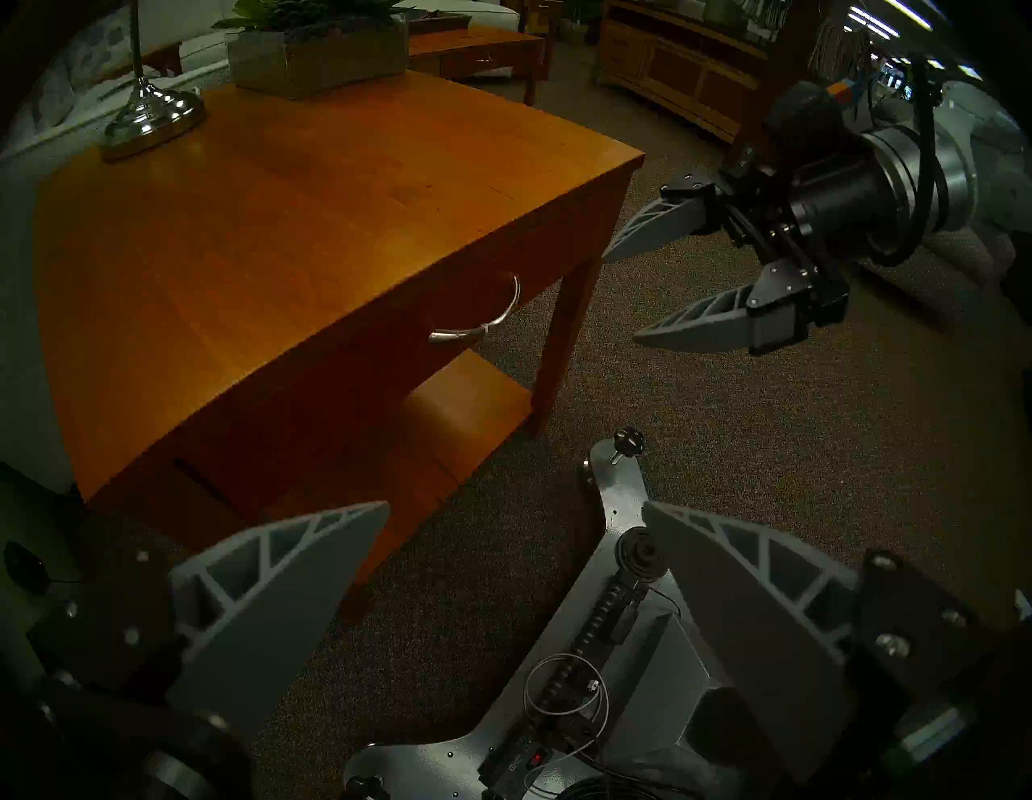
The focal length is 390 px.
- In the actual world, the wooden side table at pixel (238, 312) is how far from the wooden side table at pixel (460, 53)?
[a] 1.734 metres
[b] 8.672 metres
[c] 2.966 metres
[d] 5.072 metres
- a
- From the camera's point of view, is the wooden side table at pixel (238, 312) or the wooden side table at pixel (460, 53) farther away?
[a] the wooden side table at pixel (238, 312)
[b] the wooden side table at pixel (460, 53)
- b
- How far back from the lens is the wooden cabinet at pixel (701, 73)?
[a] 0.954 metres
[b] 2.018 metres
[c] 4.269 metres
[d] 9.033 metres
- b
